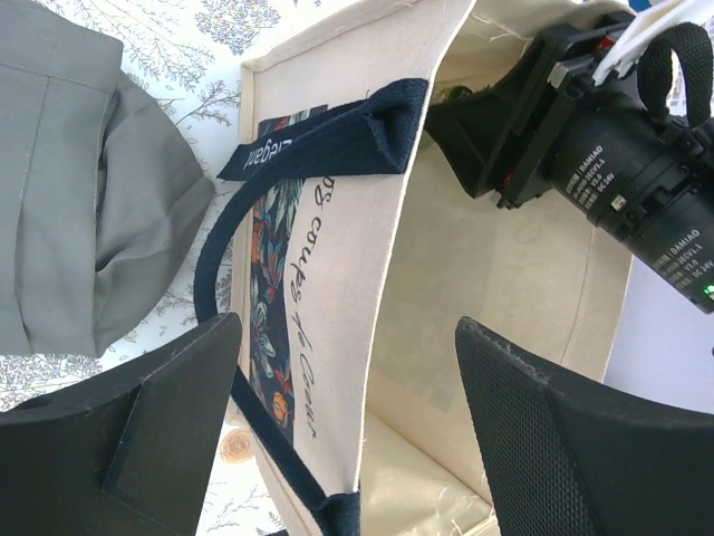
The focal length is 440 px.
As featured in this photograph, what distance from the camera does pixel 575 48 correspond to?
19.3cm

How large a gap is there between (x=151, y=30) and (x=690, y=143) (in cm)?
37.1

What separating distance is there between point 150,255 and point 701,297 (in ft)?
1.113

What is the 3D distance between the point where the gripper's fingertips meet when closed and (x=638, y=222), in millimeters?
154

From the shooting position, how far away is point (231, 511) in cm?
44.9

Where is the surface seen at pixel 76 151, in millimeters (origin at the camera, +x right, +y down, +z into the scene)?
(-192, -85, 306)

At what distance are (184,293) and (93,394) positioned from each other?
32.7 centimetres

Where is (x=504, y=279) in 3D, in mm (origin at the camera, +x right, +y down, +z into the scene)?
(113, 6, 316)

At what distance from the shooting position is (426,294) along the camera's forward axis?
38.3 centimetres

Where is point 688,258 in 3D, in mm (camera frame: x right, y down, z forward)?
(151, -6, 192)

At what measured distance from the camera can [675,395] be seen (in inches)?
27.57

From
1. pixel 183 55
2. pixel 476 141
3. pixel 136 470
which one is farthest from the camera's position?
pixel 183 55

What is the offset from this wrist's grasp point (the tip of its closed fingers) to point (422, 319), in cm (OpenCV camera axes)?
(6.7, 2.4, 23.8)

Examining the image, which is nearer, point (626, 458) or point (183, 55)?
point (626, 458)

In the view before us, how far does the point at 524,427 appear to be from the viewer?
0.090 meters

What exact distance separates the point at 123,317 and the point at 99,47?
0.202 metres

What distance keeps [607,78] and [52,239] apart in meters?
0.346

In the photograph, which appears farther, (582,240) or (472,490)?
(472,490)

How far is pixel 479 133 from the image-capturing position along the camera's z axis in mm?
259

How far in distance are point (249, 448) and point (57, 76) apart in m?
0.362

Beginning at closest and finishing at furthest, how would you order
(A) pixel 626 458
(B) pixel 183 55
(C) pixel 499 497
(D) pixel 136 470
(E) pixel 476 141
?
(A) pixel 626 458 < (D) pixel 136 470 < (C) pixel 499 497 < (E) pixel 476 141 < (B) pixel 183 55

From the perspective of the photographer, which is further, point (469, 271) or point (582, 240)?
point (469, 271)

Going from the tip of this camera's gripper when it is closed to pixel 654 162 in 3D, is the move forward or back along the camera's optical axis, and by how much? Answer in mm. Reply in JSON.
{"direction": "forward", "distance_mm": 46}

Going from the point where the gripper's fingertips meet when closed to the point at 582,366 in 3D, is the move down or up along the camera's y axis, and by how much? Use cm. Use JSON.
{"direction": "down", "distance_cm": 4.1}

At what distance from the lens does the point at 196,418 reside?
11.1 cm

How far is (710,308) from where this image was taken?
194 millimetres

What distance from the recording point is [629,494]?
5.9 cm
